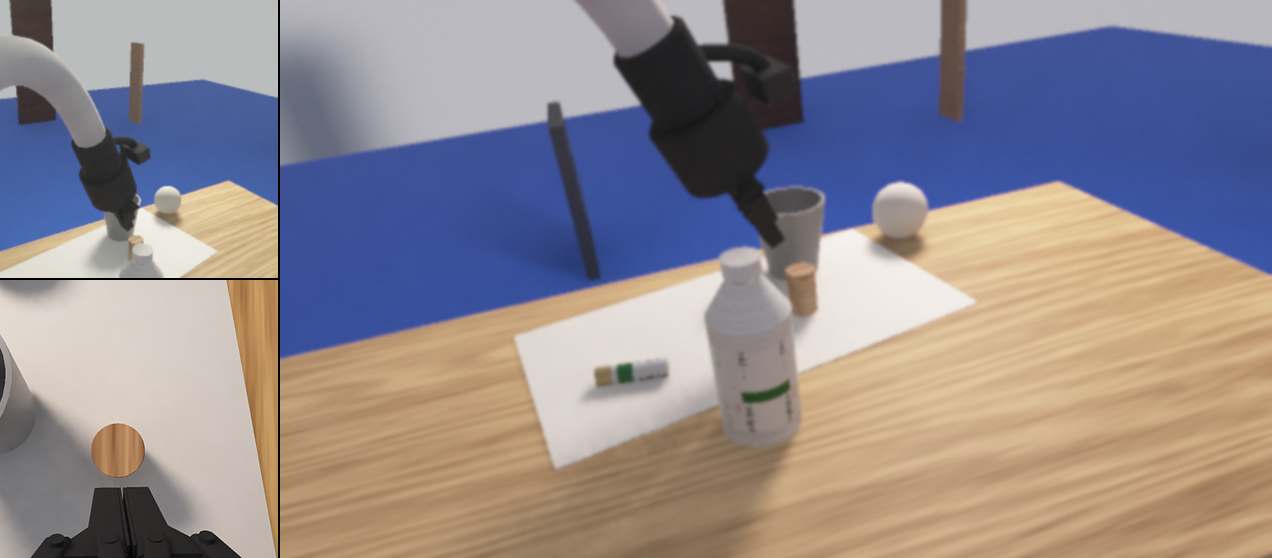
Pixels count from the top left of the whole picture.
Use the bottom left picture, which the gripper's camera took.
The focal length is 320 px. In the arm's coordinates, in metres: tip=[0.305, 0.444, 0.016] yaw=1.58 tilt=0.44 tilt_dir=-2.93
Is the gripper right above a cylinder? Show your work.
Cylinder: pixel (118, 450)
Where the gripper would land: (124, 493)
Offset right in the picture ≈ -0.002 m
Offset up in the picture ≈ 0.026 m
Picture right, in the arm's axes = (cos(yaw), sin(yaw)) = (cos(1.58), sin(1.58)) = (-0.009, 1.000)
Picture up, in the arm's axes = (-sin(yaw), cos(yaw)) = (-1.000, -0.009)
Move = offset right × picture right + offset up × picture up = -0.002 × (-0.009, 1.000) + 0.026 × (-1.000, -0.009) = (-0.026, -0.002) m
Target = tip + move = (0.305, 0.444) + (-0.026, -0.002) = (0.279, 0.442) m
Length of the move = √((-0.026)² + (-0.002)²) = 0.026 m
Lined up (within 0.02 m)? 0.026 ≥ 0.02, so no
